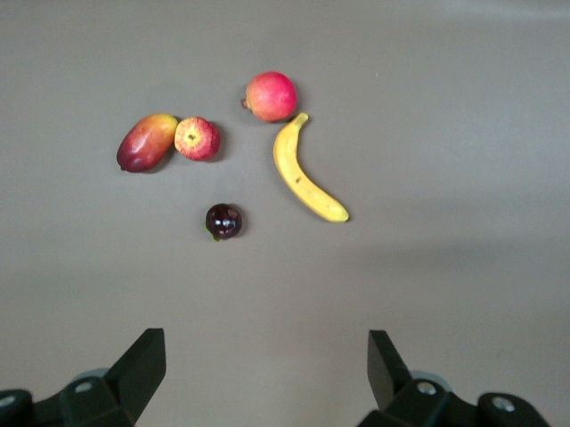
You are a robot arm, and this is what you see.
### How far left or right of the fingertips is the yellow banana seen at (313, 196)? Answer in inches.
Right: 2.0 inches

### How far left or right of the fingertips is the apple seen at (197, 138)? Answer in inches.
Left: 5.2 inches

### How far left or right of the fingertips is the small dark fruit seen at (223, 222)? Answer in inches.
Left: 3.8 inches

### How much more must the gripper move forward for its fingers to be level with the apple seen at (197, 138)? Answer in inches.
15.2 inches

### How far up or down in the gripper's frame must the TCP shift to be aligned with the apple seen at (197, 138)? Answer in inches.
Up: 6.0 inches

